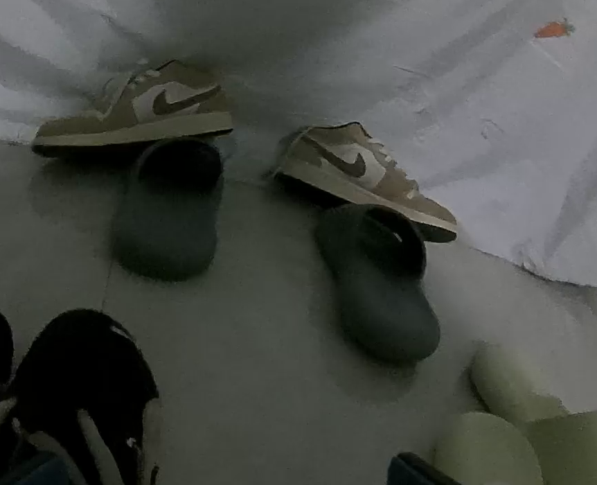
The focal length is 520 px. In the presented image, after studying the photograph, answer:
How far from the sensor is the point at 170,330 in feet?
1.28

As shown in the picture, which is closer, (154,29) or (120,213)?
(120,213)

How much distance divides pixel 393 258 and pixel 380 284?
60 mm

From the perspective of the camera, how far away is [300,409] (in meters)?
0.37

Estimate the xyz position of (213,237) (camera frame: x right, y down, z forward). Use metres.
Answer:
(-0.081, -0.005, 0.488)

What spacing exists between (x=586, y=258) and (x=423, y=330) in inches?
20.35

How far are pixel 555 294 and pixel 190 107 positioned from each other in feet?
2.14

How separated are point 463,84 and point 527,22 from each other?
0.14 metres

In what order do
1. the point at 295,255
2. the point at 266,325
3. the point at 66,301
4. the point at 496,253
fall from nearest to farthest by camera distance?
the point at 66,301
the point at 266,325
the point at 295,255
the point at 496,253

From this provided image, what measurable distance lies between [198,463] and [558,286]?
766mm

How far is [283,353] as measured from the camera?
41.8 cm

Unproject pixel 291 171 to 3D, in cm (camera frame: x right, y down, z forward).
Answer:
(-0.8, -9.2, 66.2)

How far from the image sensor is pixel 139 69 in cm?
59.7

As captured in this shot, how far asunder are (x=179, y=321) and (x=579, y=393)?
0.49 meters

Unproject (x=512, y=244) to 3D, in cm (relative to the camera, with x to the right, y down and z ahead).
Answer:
(36.0, -0.7, 81.0)

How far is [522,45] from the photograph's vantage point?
25.97 inches

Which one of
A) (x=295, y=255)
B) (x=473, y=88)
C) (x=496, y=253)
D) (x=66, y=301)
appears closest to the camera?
(x=66, y=301)

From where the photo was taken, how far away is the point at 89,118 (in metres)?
0.53

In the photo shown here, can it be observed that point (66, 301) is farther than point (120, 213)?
No

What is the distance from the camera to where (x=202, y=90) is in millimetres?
607

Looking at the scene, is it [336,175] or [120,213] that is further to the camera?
[336,175]

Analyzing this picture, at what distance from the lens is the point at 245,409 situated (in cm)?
34.9

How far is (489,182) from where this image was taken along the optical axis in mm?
769
